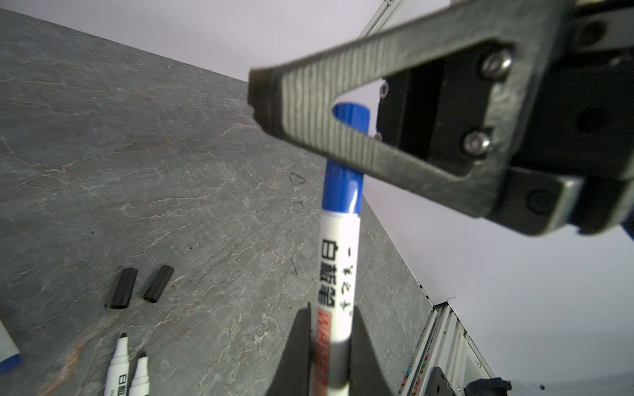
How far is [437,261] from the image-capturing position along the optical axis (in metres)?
0.634

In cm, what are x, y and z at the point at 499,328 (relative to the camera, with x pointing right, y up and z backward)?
(45.6, -32.1, -57.1)

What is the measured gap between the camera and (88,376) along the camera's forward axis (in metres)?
0.183

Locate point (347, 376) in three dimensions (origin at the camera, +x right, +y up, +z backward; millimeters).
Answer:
(8, -49, -64)

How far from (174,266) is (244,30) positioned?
0.471 metres

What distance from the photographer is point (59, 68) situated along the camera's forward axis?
298mm

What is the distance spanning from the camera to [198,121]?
0.405 m

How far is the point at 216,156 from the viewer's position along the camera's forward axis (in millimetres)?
387

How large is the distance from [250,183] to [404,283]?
428 millimetres

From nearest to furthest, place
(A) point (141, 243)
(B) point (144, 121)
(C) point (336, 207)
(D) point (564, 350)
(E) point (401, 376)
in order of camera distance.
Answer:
(C) point (336, 207), (A) point (141, 243), (B) point (144, 121), (E) point (401, 376), (D) point (564, 350)

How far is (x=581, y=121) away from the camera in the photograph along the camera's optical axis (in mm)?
65

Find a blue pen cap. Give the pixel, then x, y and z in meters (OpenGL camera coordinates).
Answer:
(343,185), at (0.006, 0.003, -0.065)

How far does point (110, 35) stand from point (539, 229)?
1.904ft

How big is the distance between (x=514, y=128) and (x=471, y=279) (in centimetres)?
66.5

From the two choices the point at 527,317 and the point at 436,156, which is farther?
the point at 527,317

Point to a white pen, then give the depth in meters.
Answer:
[337, 267], 0.066 meters

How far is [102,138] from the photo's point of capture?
0.938ft

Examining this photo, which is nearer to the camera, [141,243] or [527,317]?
[141,243]

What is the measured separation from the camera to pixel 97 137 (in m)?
0.282
